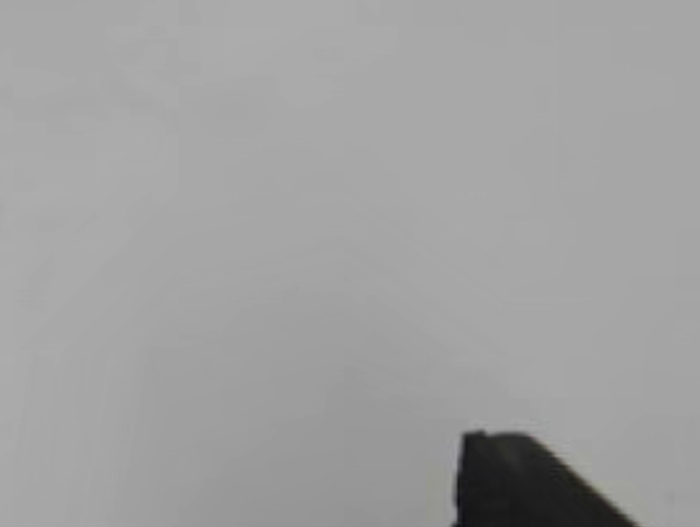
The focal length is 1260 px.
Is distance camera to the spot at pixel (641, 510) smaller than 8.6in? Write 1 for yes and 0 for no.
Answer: 0
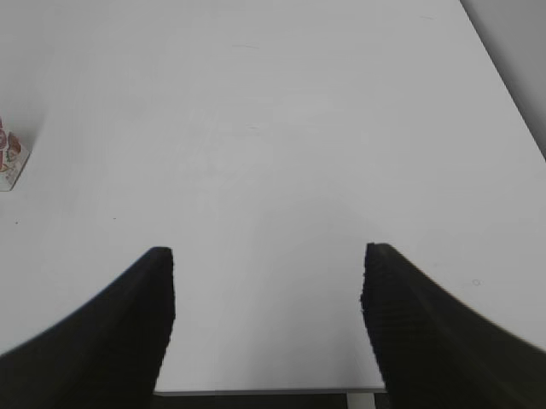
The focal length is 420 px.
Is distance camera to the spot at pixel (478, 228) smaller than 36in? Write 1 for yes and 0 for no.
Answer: 1
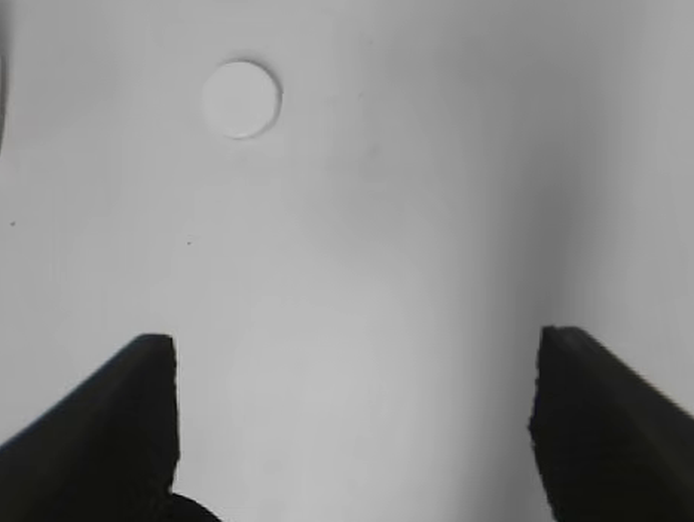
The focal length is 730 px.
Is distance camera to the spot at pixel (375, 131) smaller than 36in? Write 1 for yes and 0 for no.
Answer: 1
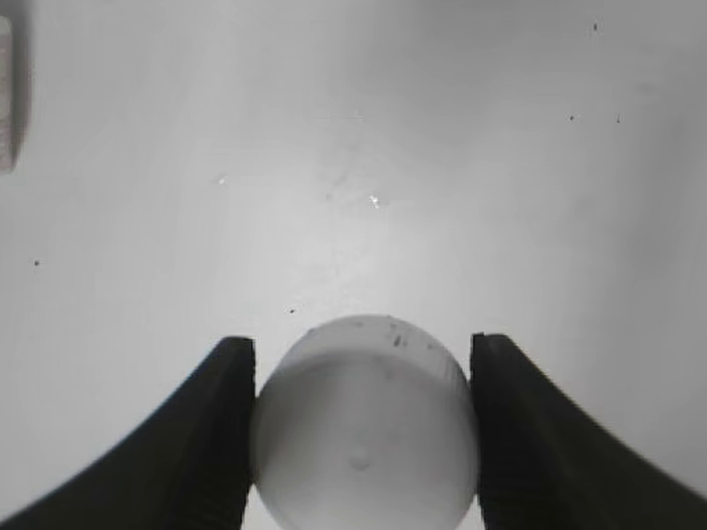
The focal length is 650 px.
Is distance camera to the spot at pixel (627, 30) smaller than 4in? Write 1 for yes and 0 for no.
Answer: 0
